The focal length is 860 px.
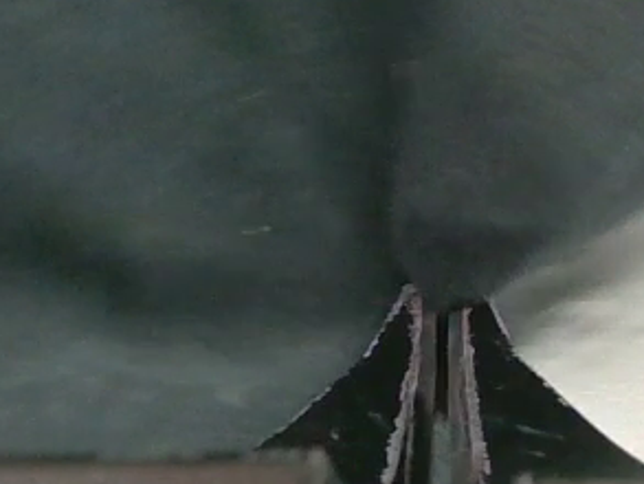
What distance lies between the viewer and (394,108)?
0.136m

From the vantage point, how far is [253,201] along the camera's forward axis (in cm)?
14.5

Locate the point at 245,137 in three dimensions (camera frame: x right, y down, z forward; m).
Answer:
(-0.012, -0.017, 0.142)

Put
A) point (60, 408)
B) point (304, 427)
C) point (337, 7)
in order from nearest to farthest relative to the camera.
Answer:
1. point (304, 427)
2. point (337, 7)
3. point (60, 408)

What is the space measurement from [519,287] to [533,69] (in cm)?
3.9

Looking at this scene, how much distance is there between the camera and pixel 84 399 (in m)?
0.160

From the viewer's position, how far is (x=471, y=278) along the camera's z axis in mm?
138

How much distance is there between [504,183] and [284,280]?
0.042m

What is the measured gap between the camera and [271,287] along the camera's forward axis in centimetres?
15.0

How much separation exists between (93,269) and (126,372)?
20mm

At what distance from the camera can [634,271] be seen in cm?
14.7

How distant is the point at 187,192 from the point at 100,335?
0.030 meters

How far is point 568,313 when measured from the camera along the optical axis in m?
0.151

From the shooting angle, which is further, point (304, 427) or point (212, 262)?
point (212, 262)

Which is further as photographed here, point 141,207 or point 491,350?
point 141,207

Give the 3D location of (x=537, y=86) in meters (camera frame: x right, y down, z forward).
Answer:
(0.033, -0.024, 0.127)

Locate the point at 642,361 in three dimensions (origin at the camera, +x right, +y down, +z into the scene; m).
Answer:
(0.060, 0.023, 0.156)

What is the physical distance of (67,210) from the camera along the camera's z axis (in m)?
0.148

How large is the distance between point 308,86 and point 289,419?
0.198ft

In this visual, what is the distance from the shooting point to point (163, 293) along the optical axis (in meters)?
0.152

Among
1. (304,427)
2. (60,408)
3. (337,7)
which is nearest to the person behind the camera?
(304,427)

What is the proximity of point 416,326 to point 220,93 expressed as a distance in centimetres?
5.0

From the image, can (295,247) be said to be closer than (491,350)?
No
